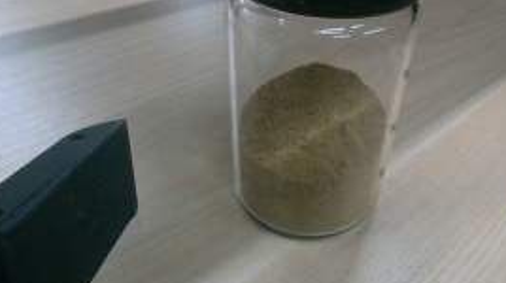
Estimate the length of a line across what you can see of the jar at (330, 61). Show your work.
True size ≈ 6.0 cm
Opposite edges: (229, 59), (409, 63)
Size in pixels = √((409 − 229)² + (63 − 59)²) = 180 px
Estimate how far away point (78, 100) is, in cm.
22.2
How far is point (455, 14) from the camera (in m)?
0.356
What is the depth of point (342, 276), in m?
0.147
